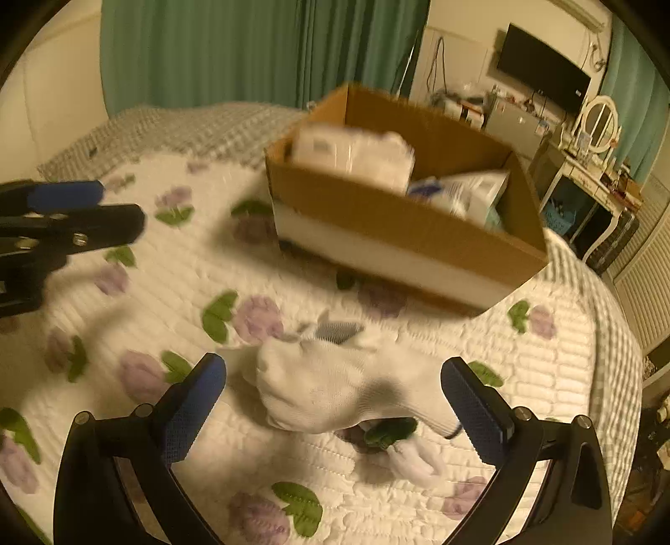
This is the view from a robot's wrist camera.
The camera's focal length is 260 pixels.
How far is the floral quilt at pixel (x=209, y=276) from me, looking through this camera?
around 22.0 centimetres
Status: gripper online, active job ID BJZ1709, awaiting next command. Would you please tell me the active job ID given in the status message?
The active job ID is BJZ1709.
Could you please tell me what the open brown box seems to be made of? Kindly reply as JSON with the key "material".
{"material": "cardboard"}
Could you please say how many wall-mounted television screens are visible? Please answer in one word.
One
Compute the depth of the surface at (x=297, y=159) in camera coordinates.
around 16.3 centimetres
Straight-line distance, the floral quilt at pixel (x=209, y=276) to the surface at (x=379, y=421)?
around 18.8 centimetres
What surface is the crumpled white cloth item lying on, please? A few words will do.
A quilted floral bedspread
